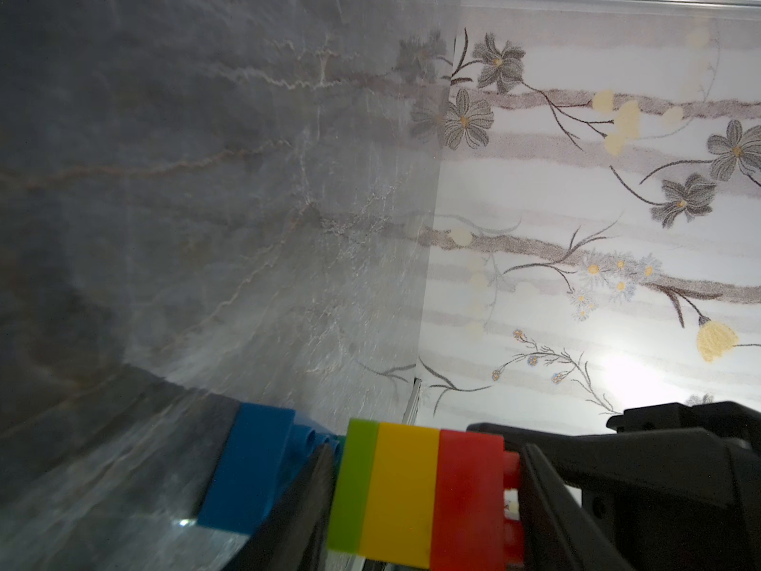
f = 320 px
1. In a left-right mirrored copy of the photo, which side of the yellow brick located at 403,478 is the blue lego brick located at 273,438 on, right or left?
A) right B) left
A
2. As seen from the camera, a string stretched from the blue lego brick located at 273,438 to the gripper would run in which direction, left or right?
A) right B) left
A
